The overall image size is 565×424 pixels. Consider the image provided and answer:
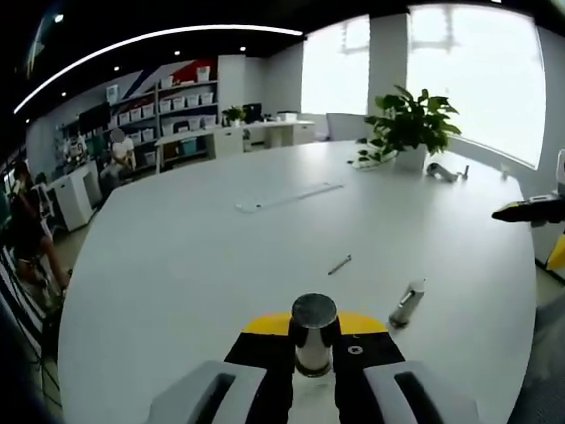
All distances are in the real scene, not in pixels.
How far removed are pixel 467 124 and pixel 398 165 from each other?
1.810 m

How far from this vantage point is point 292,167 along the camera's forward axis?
762 millimetres

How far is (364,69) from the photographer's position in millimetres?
2535

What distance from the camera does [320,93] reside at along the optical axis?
11.675ft

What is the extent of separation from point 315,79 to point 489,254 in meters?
4.263

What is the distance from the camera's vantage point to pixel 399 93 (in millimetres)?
2107

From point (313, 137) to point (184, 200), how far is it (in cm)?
309.3

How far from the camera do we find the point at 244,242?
1.175ft

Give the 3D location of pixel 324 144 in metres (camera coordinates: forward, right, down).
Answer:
(1.214, 0.245, -0.411)

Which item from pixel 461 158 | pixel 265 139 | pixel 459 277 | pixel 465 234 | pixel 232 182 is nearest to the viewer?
pixel 459 277

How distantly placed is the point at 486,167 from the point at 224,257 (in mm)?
1913

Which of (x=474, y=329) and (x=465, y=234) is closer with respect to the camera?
(x=474, y=329)

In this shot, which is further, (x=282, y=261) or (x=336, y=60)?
(x=336, y=60)

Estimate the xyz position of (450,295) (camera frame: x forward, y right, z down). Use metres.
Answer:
(0.210, 0.233, 0.118)

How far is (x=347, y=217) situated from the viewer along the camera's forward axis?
0.420 m

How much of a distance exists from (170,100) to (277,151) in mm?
4548

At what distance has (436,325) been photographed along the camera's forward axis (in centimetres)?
17.7

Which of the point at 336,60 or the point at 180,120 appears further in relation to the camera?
the point at 180,120

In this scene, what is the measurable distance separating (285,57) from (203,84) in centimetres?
203.7

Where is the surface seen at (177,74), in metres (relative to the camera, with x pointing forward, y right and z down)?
(3.967, -2.721, -3.396)

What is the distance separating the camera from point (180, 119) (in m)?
4.315

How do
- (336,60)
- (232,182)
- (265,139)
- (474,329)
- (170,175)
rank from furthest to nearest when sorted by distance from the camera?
(265,139) → (336,60) → (170,175) → (232,182) → (474,329)

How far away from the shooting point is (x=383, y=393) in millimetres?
38
